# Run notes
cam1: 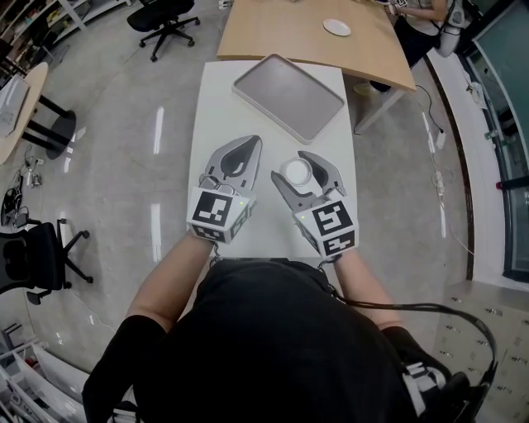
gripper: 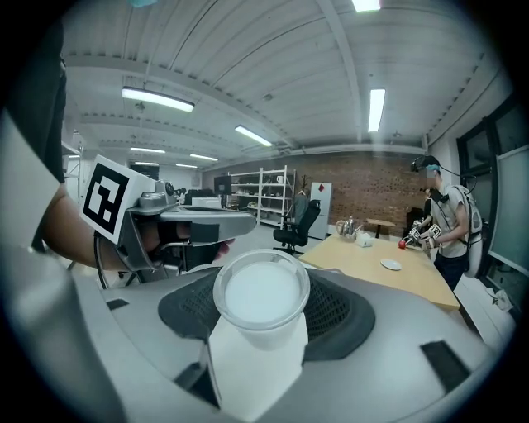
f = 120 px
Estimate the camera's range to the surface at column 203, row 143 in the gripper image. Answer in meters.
3.94 m

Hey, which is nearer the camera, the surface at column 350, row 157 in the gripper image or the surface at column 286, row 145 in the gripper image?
The surface at column 350, row 157 in the gripper image

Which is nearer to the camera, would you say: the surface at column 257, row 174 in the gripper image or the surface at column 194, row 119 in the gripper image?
The surface at column 194, row 119 in the gripper image

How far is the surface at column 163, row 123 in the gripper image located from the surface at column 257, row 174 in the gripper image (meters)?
3.38 m

